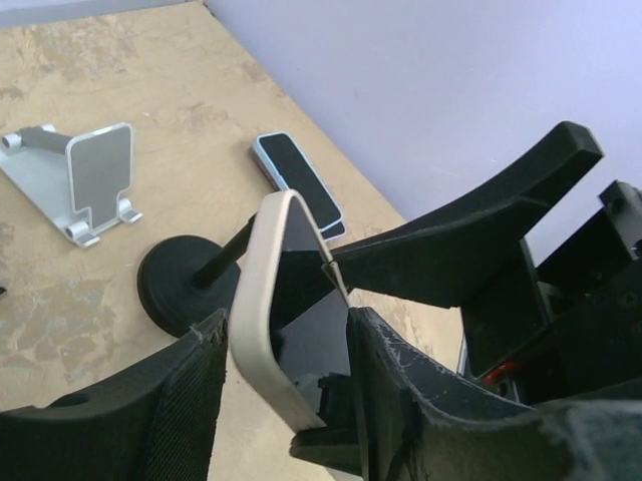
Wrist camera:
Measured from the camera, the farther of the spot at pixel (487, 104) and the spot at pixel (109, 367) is the spot at pixel (487, 104).
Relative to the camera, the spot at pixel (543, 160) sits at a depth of 16.0 centimetres.
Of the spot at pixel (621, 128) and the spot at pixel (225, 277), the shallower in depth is the spot at pixel (225, 277).
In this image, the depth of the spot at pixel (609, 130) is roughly 64.2 centimetres.
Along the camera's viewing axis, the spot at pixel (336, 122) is 79.8 centimetres out.
